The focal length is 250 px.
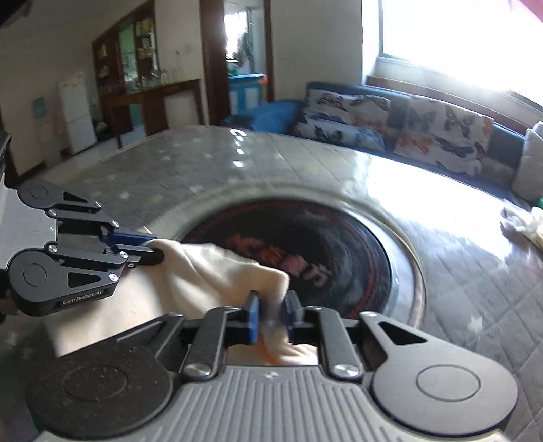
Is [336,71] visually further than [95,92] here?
No

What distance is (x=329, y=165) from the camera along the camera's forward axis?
0.418 meters

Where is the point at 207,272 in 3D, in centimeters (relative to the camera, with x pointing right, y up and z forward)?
(-4.4, -2.5, 16.7)

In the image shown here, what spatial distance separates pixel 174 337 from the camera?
72 millimetres

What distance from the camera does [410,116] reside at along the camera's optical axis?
1327 mm

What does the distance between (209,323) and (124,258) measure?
0.142m

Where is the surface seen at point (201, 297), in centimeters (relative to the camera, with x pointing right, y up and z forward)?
(-4.6, -4.0, 15.7)

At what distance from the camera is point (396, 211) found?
30.1 centimetres

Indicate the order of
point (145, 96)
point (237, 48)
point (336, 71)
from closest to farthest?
point (336, 71)
point (145, 96)
point (237, 48)

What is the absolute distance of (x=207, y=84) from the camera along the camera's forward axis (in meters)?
2.293

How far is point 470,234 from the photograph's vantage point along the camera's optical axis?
0.847 ft

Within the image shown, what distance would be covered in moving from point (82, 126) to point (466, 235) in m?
4.837

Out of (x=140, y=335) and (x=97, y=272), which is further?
(x=97, y=272)

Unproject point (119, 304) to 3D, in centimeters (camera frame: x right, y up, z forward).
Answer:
(-11.0, -4.9, 15.3)

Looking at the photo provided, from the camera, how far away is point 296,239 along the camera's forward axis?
0.884 ft

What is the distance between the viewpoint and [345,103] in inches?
59.15

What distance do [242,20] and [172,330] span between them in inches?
180.49

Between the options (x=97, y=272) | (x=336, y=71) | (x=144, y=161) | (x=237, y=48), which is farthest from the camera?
(x=237, y=48)

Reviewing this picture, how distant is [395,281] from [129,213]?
34.6 cm

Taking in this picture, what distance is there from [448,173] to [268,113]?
117.1cm

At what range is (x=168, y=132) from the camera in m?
0.670

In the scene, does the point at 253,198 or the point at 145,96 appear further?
the point at 145,96

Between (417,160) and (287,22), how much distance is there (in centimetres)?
150.0
